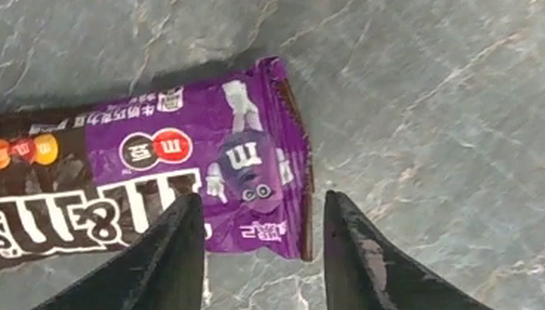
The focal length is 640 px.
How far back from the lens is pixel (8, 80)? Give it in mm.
about 200 mm

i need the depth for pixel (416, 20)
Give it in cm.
about 18.3 cm

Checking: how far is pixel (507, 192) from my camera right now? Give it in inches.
about 7.9 in

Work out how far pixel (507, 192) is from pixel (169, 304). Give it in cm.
about 13.2 cm

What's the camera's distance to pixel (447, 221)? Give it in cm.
about 20.6 cm

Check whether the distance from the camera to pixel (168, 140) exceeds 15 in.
no

